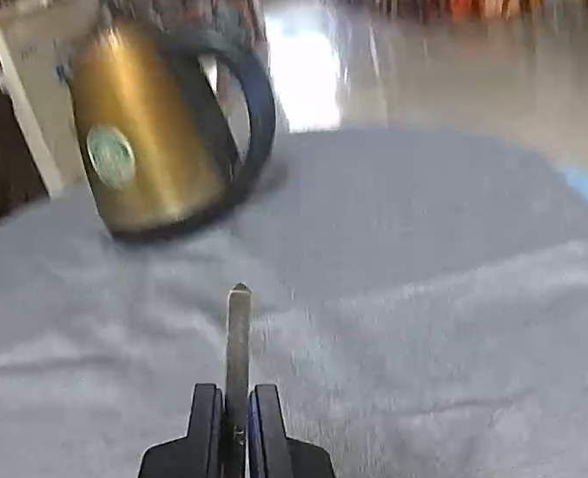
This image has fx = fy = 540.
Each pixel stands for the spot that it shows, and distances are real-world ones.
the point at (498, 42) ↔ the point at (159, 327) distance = 326.0 cm
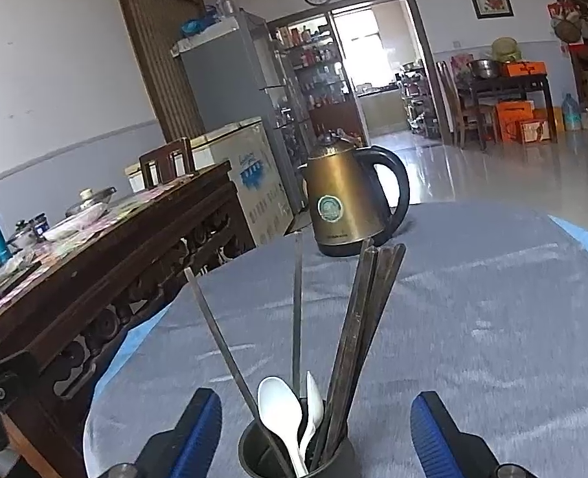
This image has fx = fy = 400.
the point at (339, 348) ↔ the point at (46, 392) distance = 53.8 cm
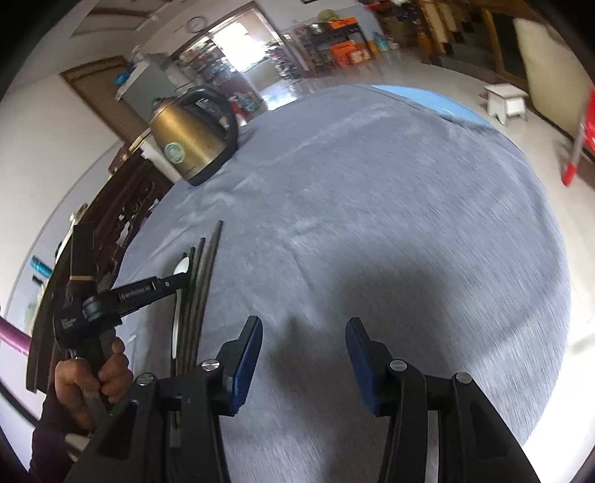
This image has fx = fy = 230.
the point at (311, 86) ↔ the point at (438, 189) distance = 346.6 cm
